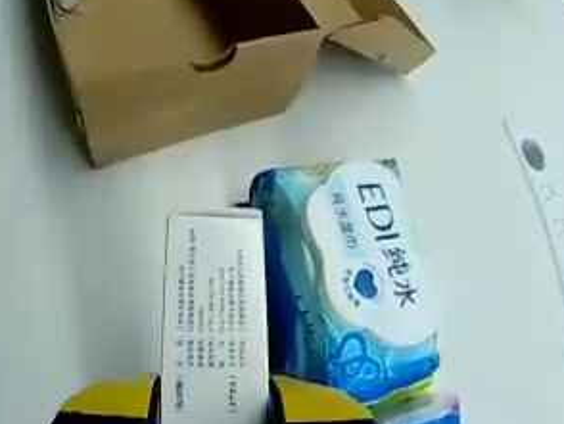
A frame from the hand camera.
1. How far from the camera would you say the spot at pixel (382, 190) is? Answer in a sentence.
The camera sees the spot at pixel (382, 190) at a depth of 23.9 centimeters.
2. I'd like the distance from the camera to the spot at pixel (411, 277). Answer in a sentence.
From where the picture was taken, the spot at pixel (411, 277) is about 21.6 centimeters away.
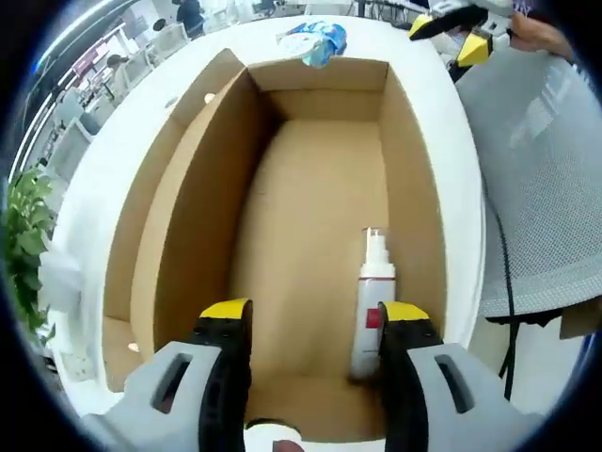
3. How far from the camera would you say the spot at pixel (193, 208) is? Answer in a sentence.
The camera sees the spot at pixel (193, 208) at a depth of 12.8 centimeters.
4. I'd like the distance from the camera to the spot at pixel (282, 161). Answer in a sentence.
From where the picture was taken, the spot at pixel (282, 161) is about 21.5 centimeters away.
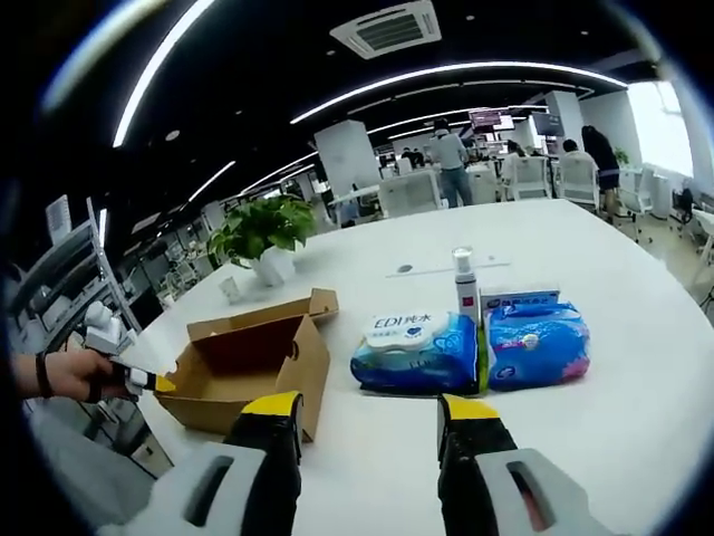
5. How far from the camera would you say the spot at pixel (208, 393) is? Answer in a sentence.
The camera sees the spot at pixel (208, 393) at a depth of 34.5 centimeters.
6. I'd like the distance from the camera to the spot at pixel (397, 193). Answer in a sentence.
From where the picture was taken, the spot at pixel (397, 193) is about 181.3 centimeters away.
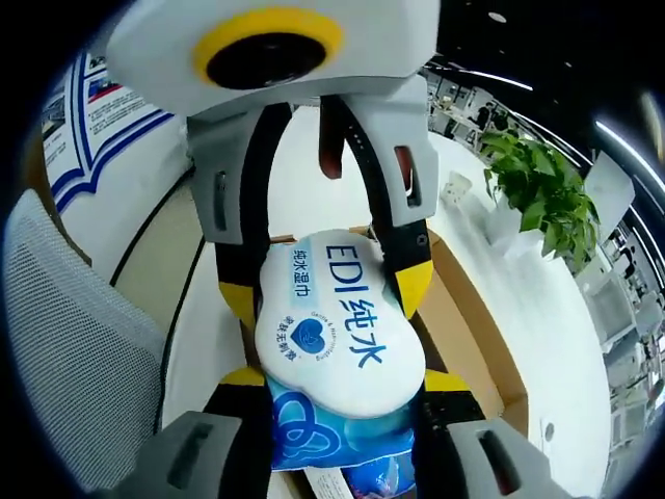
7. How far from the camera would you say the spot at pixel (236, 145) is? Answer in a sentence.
The camera sees the spot at pixel (236, 145) at a depth of 6.6 centimeters.
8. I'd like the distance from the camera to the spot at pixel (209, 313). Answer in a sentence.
From where the picture was taken, the spot at pixel (209, 313) is about 23.7 centimeters away.
